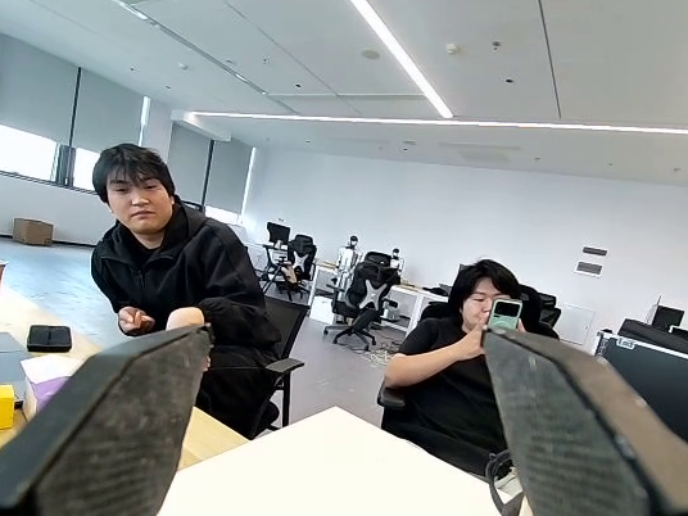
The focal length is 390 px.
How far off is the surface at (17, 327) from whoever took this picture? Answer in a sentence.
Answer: Its depth is about 832 mm.
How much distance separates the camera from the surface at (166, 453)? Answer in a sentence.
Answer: It's 70 mm away.
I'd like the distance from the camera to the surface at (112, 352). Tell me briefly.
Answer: Somewhere near 66 mm.
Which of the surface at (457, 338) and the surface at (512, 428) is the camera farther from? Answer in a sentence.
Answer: My answer is the surface at (457, 338).
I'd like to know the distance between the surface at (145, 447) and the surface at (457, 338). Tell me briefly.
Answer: 1242 mm
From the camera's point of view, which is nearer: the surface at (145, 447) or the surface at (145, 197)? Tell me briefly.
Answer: Should be the surface at (145, 447).
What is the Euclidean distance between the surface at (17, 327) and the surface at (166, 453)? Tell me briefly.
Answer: About 1032 mm.
